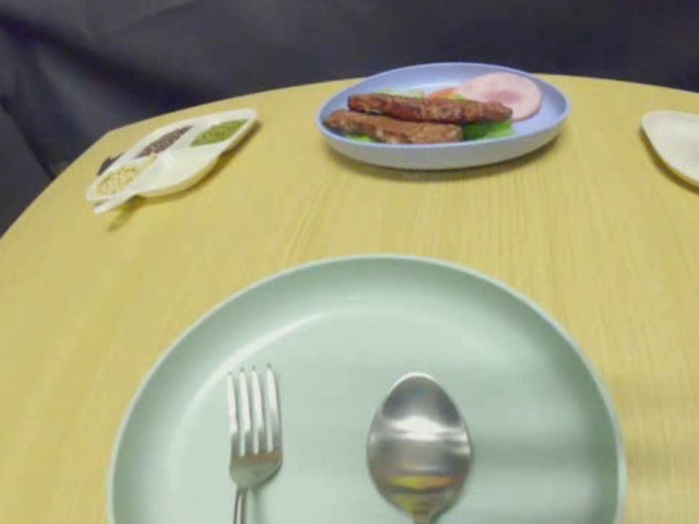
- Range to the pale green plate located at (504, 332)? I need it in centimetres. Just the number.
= 18.9
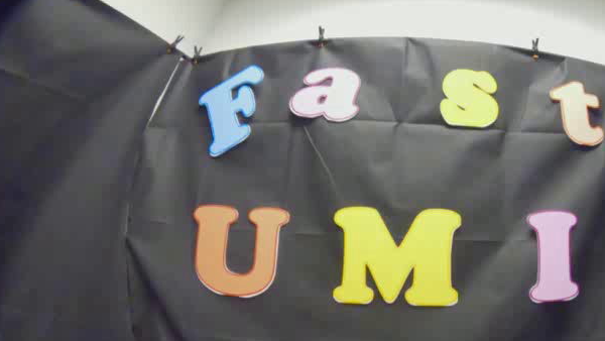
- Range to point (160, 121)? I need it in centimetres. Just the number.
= 118.8
